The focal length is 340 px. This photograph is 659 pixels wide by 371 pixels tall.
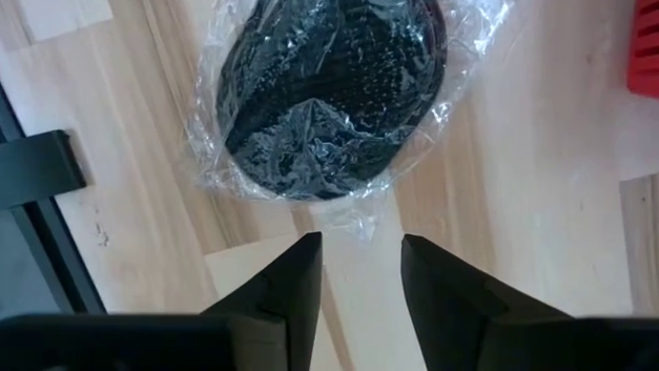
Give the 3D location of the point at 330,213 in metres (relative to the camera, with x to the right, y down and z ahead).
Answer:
(0.000, 0.012, 0.144)

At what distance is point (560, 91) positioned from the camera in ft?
0.432

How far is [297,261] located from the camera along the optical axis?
0.270 ft

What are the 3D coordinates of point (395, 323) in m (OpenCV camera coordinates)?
(0.030, 0.063, 0.155)

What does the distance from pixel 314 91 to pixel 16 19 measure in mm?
120

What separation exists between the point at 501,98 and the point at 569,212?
5.7cm

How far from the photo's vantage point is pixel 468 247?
0.480ft

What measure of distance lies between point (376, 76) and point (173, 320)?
107mm

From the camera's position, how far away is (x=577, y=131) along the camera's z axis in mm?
135

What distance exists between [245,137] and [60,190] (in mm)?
83

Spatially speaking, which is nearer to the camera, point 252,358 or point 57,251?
point 252,358

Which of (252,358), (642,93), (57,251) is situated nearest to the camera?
(252,358)

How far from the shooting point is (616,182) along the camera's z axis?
13.9 centimetres

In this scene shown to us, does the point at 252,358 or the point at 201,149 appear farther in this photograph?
the point at 201,149

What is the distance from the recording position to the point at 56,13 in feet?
0.427

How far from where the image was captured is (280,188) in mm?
135

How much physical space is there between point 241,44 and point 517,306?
11.7 cm

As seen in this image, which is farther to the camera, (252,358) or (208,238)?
(208,238)

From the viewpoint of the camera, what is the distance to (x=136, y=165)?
0.467 feet

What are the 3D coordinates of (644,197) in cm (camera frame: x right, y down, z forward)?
(13.0, 0.5, 14.0)

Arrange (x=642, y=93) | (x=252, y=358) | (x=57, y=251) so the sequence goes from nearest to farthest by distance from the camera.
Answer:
(x=252, y=358) → (x=642, y=93) → (x=57, y=251)

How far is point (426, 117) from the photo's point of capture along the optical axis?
0.134 metres

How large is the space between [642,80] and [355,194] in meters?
0.110
